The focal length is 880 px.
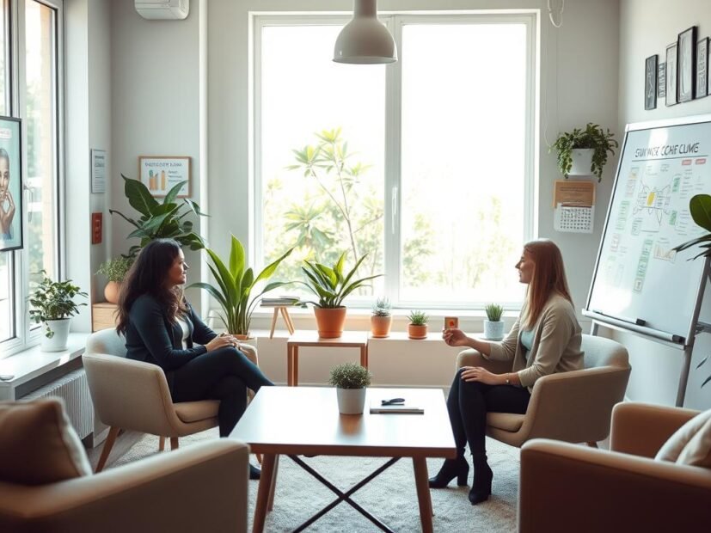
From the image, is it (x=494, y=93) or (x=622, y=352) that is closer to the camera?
(x=622, y=352)

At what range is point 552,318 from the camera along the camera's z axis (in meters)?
3.80

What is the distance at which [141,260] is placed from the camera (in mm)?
4054

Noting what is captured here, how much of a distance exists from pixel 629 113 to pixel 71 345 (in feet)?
11.6

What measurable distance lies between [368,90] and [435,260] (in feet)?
4.03

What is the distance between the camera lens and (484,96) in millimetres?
5887

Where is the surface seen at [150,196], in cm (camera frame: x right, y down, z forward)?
(-124, -42, 529)

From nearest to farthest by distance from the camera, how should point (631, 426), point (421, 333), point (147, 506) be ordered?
point (147, 506) → point (631, 426) → point (421, 333)

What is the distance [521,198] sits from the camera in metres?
5.90

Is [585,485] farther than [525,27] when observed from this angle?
No

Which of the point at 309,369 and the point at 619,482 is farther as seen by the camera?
the point at 309,369

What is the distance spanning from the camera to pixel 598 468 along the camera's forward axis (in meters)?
2.21

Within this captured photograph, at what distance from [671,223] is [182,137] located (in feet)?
9.88

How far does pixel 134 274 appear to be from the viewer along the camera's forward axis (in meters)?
4.05

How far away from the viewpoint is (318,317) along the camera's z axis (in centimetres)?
509

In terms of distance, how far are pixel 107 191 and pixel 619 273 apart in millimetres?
3105

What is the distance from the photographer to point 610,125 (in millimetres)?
5604

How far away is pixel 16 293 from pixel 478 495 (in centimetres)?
256

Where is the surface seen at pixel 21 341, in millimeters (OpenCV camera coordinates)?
(-1746, 394, 4579)

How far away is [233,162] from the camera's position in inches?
227

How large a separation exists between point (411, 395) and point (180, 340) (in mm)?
1180

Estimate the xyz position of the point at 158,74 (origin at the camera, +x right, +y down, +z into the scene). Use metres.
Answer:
(-1.25, -1.22, 5.55)

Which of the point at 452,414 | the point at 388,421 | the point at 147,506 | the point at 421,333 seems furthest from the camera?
the point at 421,333
